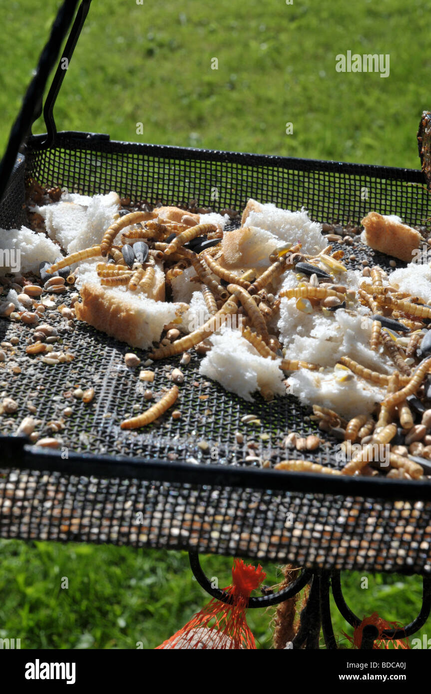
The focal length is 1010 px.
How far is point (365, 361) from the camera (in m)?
0.28
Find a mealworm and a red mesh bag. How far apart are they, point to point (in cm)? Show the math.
Mealworm: pixel (199, 332), depth ~ 28.5 cm
Red mesh bag: pixel (222, 616), depth ~ 29.4 cm
Difference in the image plane ~ 8.2 cm
Depth difference = 29.4 - 28.5 = 0.9 cm
Total distance = sqrt(difference in the image plane**2 + depth difference**2) = sqrt(8.2**2 + 0.9**2) = 8.2 cm
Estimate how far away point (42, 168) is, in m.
0.36
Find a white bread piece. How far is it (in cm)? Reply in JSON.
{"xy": [329, 336], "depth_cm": 28.1}
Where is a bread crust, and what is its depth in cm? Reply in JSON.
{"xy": [115, 312], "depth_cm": 28.5}
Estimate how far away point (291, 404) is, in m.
0.27
